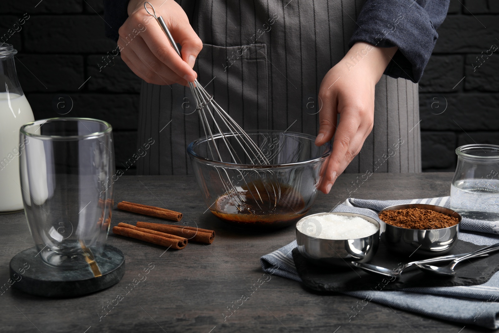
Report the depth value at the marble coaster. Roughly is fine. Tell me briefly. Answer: Approximately 619 mm.
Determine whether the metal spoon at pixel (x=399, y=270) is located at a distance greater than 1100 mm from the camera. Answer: No.
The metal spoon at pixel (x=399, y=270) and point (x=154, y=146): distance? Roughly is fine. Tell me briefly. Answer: Close to 499 mm.
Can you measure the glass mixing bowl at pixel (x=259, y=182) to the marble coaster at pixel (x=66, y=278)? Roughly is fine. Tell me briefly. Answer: Approximately 227 mm.
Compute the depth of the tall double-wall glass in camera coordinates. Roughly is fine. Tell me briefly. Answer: 614 mm or so.
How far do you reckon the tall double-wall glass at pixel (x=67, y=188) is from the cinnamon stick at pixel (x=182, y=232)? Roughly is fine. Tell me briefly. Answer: Around 158 mm, point to point.
